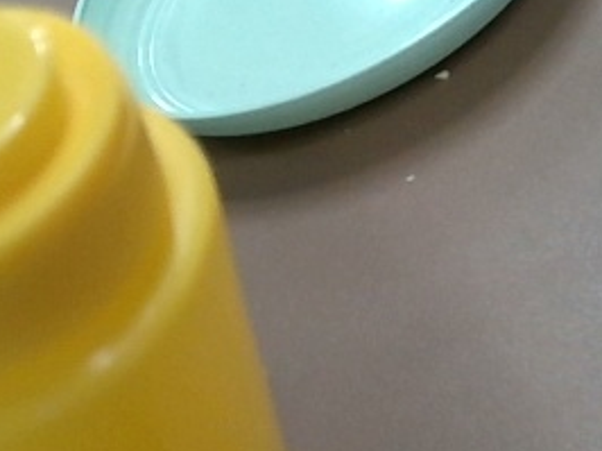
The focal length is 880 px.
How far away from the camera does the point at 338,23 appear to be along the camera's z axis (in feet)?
1.03

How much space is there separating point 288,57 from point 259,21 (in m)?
0.03

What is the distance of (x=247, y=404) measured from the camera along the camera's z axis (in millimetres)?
92

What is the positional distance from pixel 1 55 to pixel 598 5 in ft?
0.79

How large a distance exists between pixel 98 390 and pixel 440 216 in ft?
0.61

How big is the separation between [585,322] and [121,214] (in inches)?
6.44

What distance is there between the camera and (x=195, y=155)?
3.05 inches

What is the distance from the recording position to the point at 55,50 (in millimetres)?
67

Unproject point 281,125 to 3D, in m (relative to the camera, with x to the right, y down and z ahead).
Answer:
(-0.006, -0.030, 0.272)

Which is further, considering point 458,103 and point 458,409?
point 458,103

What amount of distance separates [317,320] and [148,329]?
0.17 meters

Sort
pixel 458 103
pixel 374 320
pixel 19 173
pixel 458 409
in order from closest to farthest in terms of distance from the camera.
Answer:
1. pixel 19 173
2. pixel 458 409
3. pixel 374 320
4. pixel 458 103

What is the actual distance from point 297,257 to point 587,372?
9.1 centimetres

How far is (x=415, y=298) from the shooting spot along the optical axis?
231mm

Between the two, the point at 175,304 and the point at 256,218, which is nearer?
the point at 175,304

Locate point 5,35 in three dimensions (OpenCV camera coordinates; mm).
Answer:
(-22, -14, 67)

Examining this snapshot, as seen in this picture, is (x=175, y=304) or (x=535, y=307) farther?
(x=535, y=307)

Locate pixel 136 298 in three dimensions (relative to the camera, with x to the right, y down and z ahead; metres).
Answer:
(-0.013, 0.006, 0.069)

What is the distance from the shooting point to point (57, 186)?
6.2 cm

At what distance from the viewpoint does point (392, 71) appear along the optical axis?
26.1cm

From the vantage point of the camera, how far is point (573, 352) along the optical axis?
203mm

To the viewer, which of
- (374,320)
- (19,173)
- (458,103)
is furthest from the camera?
(458,103)

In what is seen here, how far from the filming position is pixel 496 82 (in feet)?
0.88
